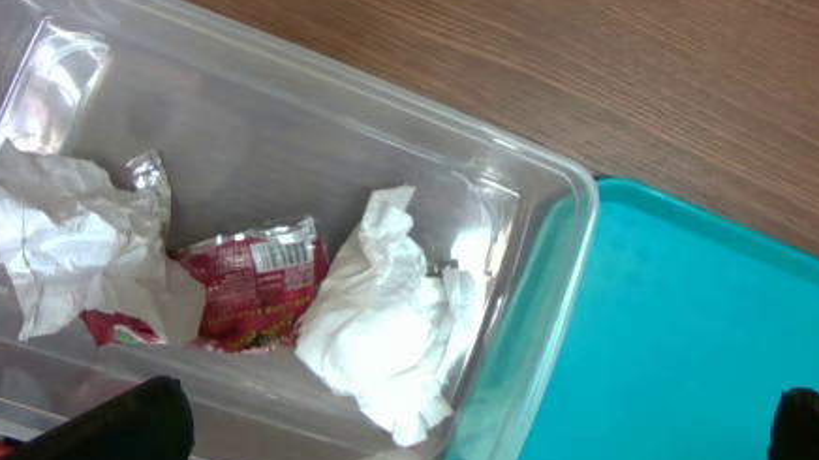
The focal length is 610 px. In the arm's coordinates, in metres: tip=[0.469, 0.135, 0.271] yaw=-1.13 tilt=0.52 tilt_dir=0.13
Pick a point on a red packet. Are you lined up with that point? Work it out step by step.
Red packet: pixel (247, 286)
Spot straight below the gripper: (405, 272)
Gap right in the image ~ -0.086 m
Gap up in the image ~ -0.009 m
Image right, in the arm's axes = (cos(yaw), sin(yaw)) = (cos(-1.13), sin(-1.13)) = (0.427, -0.904)
Image up, in the arm's axes = (-sin(yaw), cos(yaw)) = (0.904, 0.427)
Move = gap right * image right + gap up * image up = -0.086 * (0.427, -0.904) + (-0.009) * (0.904, 0.427) = (-0.045, 0.074) m
Goal = tip + move = (0.469, 0.135) + (-0.045, 0.074) = (0.424, 0.209) m
Length of the move = sqrt((-0.045)**2 + 0.074**2) = 0.087 m
Lined up (within 0.02 m)? 0.087 >= 0.02, so no
